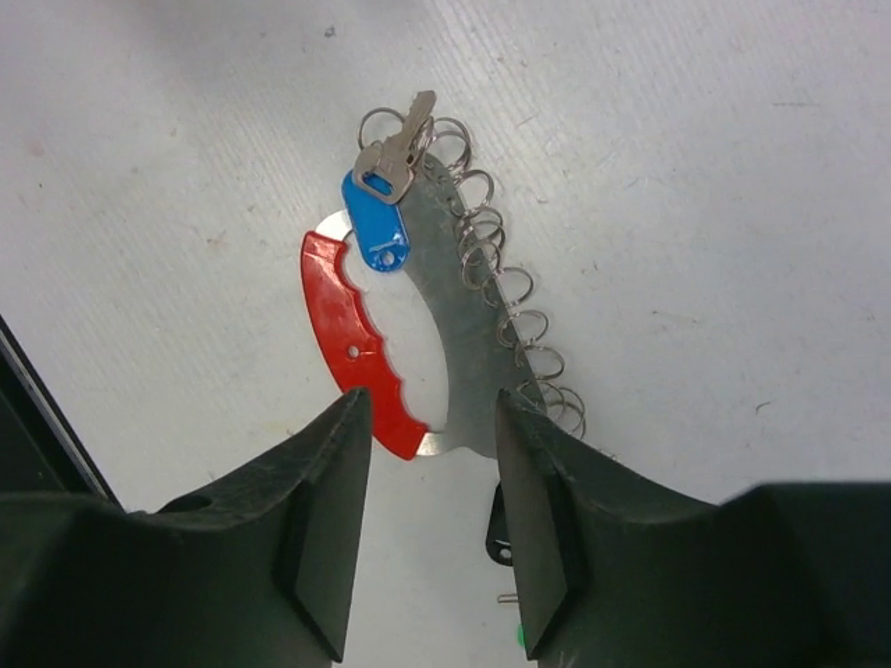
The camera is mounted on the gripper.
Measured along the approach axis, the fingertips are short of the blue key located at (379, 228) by 11.4 cm.
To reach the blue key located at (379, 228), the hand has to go left.
